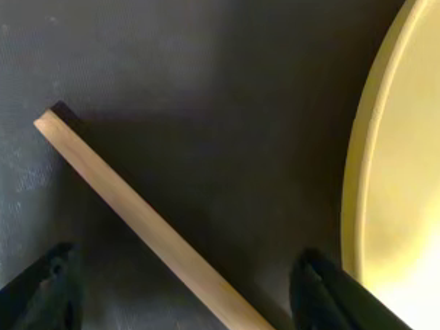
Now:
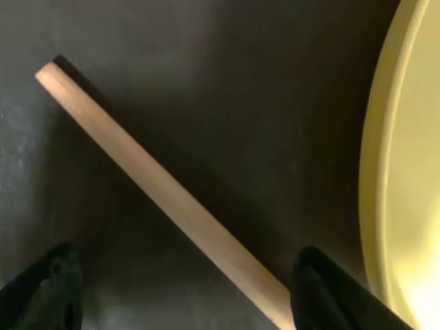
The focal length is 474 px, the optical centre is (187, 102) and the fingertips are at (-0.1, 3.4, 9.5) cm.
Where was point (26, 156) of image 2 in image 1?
[24, 197]
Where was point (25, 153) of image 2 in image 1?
[23, 194]
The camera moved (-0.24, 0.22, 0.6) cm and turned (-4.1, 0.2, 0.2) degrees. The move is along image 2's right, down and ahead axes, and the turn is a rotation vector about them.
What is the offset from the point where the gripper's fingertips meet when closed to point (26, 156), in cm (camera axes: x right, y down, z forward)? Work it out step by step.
Same point in image 1: (24, 197)
Lens distortion: small
With the camera's turn undone = (24, 197) rotated by (4.1, -0.2, -0.2) degrees = (24, 163)
Disparity in y = 163 - 156 = 7 px, too small to triangulate
Estimated depth: about 9.4 cm
Right of the camera = (x - centre x) * depth / focal length = (26 - 187) * 9.4 / 474 = -3.2 cm
Down from the camera = (y - centre y) * depth / focal length = (156 - 102) * 9.4 / 474 = 1.1 cm
Offset = (right, down, depth) - fingertips = (-3.2, 1.1, 9.4) - (-0.1, 3.4, 9.5) = (-3.1, -2.3, -0.1) cm
Would closing now pinch that exact spot? no
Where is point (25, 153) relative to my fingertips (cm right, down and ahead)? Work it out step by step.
Same point in image 1: (23, 194)
Lens distortion: small
With the camera's turn undone = (23, 194) rotated by (4.1, -0.2, -0.2) degrees = (23, 160)
Disparity in y = 160 - 153 = 7 px, too small to triangulate
Estimated depth: about 9.4 cm
Right of the camera = (x - centre x) * depth / focal length = (25 - 187) * 9.4 / 474 = -3.2 cm
Down from the camera = (y - centre y) * depth / focal length = (153 - 102) * 9.4 / 474 = 1.0 cm
Offset = (right, down, depth) - fingertips = (-3.2, 1.0, 9.4) - (-0.1, 3.4, 9.5) = (-3.1, -2.4, -0.1) cm
Would closing now pinch that exact spot? no
